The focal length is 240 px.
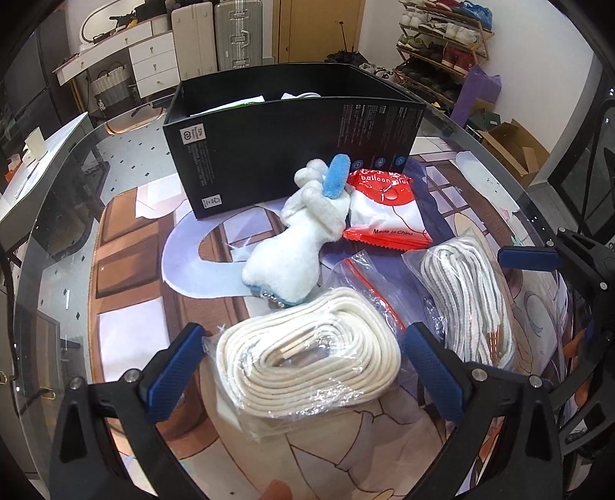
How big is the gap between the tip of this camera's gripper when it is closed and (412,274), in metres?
0.072

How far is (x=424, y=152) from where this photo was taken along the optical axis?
226 millimetres

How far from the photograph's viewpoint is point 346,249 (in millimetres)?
147

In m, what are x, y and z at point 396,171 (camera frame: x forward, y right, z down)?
(0.184, 0.078, -0.072)

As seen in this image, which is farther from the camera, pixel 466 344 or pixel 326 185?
pixel 326 185

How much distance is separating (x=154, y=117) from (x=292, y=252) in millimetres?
1674

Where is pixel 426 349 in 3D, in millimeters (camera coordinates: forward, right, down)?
(85, 51, 40)

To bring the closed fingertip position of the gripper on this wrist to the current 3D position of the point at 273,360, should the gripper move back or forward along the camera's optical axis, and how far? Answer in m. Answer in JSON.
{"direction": "back", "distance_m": 0.038}

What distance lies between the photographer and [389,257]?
14.5cm

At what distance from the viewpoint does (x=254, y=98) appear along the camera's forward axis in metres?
0.183

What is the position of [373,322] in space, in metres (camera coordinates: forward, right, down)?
(0.106, 0.032, 0.032)

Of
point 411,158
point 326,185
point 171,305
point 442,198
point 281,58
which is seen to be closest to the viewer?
point 171,305

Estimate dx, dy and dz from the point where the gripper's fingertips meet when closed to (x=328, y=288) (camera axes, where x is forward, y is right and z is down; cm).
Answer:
(0.1, 1.3, -1.6)

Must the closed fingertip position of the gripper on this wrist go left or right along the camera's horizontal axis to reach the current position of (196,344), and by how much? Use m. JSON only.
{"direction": "left", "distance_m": 0.051}

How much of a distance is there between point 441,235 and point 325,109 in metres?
0.124

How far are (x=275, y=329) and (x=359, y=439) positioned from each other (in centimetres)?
7.2

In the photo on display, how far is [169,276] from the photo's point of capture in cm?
12.8

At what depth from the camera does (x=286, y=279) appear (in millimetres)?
112

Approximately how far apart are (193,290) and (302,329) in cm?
6.9

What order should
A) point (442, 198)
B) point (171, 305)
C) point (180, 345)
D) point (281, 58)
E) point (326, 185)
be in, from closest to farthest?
point (180, 345)
point (171, 305)
point (326, 185)
point (442, 198)
point (281, 58)

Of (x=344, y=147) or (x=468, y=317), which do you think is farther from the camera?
(x=344, y=147)

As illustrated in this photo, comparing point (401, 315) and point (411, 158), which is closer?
point (401, 315)

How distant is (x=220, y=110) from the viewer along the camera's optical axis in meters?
0.097

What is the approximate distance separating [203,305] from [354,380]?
0.088 m

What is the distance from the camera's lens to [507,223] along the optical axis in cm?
18.1

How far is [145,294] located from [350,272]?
12.7cm

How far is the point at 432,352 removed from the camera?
0.080 m
